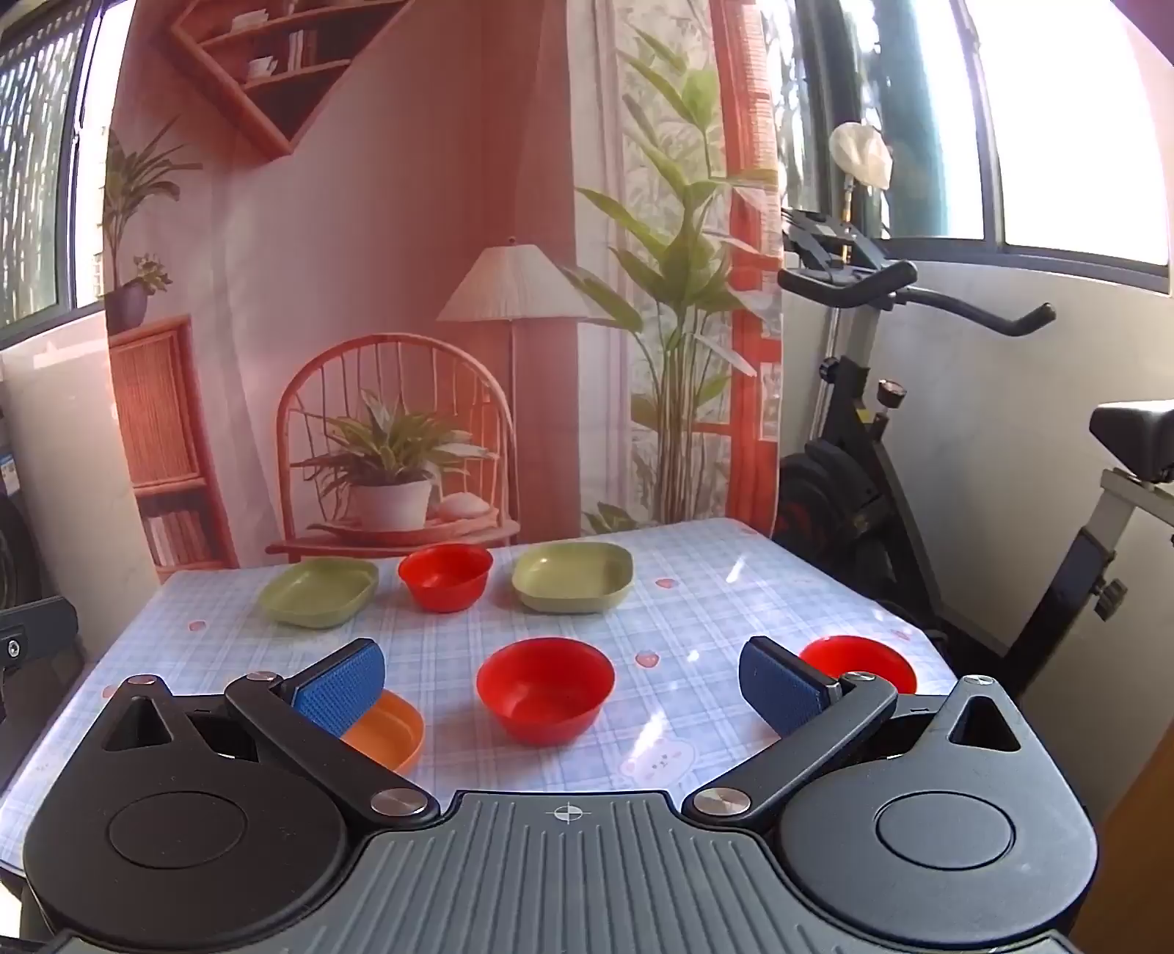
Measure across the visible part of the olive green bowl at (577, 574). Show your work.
Real size ≈ 14.8 cm
Edge pixels: (512, 577), (632, 577)
Size in pixels = 632 - 512 = 120 px
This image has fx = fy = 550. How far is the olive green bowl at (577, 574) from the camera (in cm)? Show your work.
Distance from the camera = focal length · real size / size in pixels = 550 · 14.8 / 120 = 67.8 cm
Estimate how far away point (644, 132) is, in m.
0.746
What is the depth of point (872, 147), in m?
0.986
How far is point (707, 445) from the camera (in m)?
0.970
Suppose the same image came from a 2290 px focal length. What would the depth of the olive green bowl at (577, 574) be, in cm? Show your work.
Distance from the camera = focal length · real size / size in pixels = 2290 · 14.8 / 120 = 282.4 cm
